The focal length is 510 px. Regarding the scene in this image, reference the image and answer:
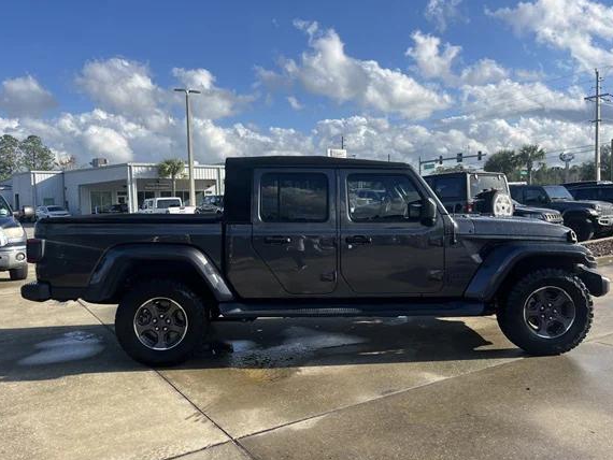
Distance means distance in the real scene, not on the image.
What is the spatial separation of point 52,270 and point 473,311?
12.9ft

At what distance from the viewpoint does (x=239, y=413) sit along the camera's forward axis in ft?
12.3

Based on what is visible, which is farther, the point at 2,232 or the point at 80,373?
the point at 2,232

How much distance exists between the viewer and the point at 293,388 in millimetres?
4227

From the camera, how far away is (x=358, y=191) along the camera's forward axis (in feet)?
15.9

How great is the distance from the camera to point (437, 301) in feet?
16.2

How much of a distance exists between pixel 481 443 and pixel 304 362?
1969 millimetres

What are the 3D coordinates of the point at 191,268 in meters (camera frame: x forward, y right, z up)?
(4.71, -1.05, -0.35)

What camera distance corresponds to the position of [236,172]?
4.88m

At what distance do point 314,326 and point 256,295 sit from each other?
167cm

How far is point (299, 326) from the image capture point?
6.27 m

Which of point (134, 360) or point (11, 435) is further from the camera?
point (134, 360)

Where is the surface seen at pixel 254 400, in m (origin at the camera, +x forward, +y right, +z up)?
(4.00, -0.41, -1.33)

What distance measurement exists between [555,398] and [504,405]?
1.51 feet

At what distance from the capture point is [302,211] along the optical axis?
15.8ft

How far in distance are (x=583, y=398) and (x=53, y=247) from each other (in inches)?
184

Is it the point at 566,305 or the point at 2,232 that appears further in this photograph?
the point at 2,232

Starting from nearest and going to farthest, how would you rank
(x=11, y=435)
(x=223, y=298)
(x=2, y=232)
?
(x=11, y=435), (x=223, y=298), (x=2, y=232)

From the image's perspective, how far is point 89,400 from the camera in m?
4.04

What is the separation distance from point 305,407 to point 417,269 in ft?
5.64

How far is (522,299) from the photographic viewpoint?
484 centimetres

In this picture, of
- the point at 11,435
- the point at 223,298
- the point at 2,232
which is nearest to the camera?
the point at 11,435

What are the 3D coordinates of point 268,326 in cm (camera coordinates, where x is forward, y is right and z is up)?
(628, -47, -118)
